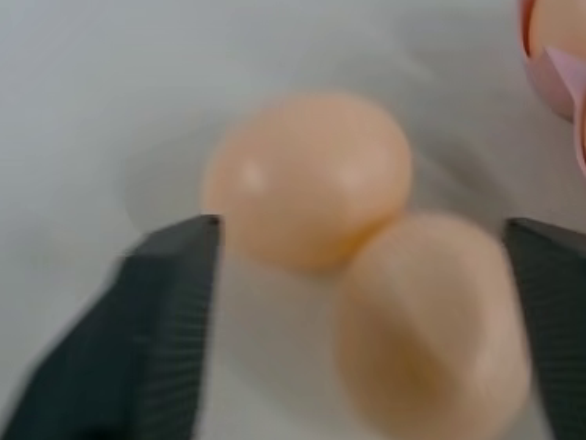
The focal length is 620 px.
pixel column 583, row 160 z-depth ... 15.8cm
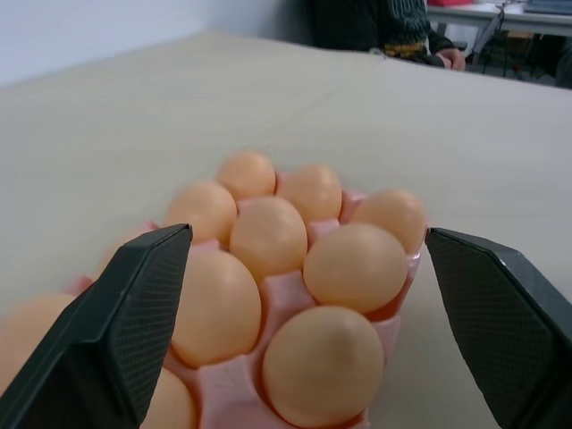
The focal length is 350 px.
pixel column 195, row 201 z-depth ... 18.3cm
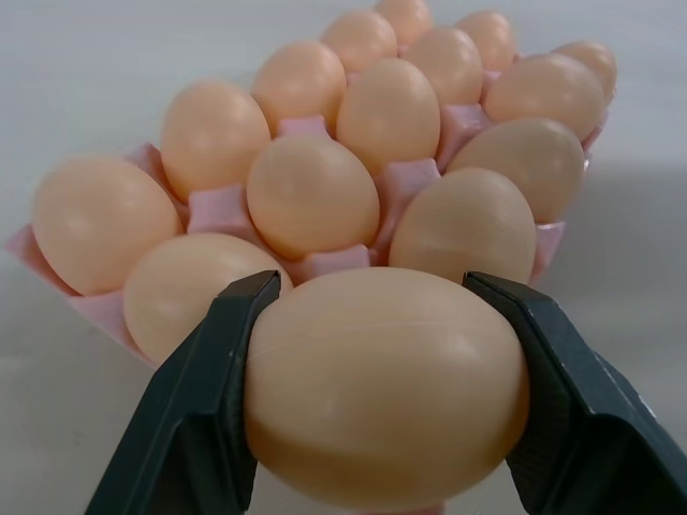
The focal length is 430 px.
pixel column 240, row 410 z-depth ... 6.5cm
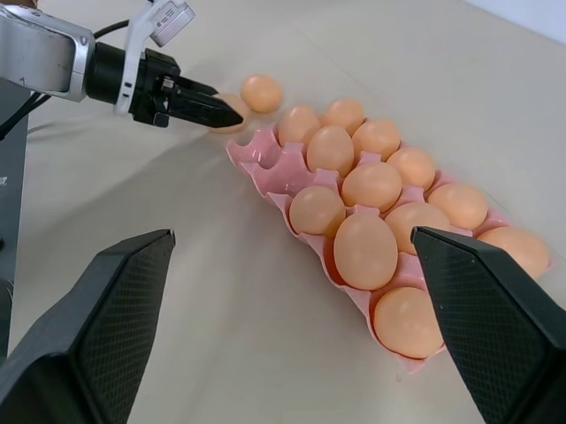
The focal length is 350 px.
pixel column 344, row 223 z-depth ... 22.8cm
